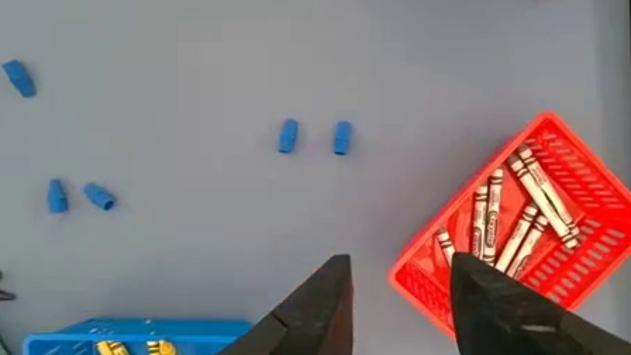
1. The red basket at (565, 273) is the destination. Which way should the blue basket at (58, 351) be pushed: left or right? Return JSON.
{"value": "right"}
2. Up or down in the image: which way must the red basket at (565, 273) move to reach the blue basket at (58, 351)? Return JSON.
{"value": "down"}
